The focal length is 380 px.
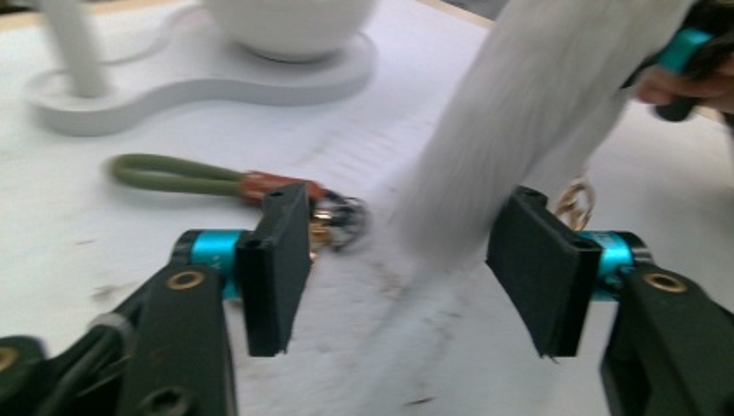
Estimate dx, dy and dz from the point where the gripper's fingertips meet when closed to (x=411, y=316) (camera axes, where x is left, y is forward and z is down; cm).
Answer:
(-1.0, 5.1, 4.0)

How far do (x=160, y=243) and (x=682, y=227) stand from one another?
0.315 meters

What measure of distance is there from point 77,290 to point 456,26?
1.534ft

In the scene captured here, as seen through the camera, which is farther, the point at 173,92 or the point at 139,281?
the point at 173,92

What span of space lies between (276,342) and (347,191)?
0.139 m

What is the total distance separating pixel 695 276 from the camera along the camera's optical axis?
0.218m

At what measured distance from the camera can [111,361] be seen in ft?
0.201

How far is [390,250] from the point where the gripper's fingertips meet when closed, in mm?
77

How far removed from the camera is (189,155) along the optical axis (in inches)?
8.35

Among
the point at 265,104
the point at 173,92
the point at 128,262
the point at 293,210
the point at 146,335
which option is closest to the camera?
the point at 146,335

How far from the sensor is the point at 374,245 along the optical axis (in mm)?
189

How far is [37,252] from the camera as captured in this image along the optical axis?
15.4 cm

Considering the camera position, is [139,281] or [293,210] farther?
[139,281]

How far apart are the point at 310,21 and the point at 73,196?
0.168 m

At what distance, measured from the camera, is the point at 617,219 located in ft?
0.798

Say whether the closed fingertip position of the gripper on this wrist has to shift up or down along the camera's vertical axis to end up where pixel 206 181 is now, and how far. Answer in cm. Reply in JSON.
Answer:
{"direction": "up", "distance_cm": 2.1}

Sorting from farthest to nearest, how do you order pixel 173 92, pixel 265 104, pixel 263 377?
pixel 265 104 → pixel 173 92 → pixel 263 377

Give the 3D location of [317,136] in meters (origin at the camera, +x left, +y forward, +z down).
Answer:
(0.033, 0.247, -0.047)

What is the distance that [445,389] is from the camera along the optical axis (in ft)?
0.475

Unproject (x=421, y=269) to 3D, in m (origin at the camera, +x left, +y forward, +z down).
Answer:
(-0.027, 0.184, 0.030)

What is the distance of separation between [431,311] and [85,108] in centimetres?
21.3

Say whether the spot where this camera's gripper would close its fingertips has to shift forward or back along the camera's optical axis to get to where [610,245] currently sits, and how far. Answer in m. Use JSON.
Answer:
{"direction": "back", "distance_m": 0.035}

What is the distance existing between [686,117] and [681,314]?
243 mm

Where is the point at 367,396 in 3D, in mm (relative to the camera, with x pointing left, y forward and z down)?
(0, 138, 69)

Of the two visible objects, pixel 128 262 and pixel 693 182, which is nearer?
pixel 128 262

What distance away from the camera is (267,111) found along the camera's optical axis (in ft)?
0.844

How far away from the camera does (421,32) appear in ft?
1.410
